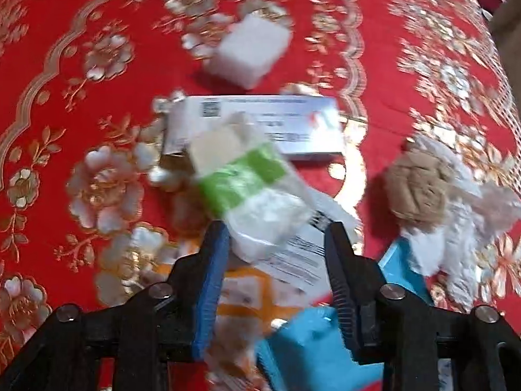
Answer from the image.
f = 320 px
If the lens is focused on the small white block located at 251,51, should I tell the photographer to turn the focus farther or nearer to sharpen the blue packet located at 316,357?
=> nearer
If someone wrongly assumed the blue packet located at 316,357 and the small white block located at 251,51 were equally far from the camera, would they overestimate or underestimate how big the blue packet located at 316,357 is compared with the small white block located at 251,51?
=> overestimate
